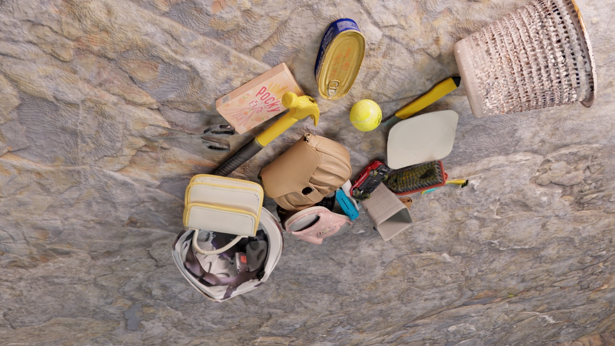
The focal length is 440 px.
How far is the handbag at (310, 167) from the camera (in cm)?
98.2
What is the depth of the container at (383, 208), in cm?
112.5
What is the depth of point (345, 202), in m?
1.154
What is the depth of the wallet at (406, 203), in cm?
123.8
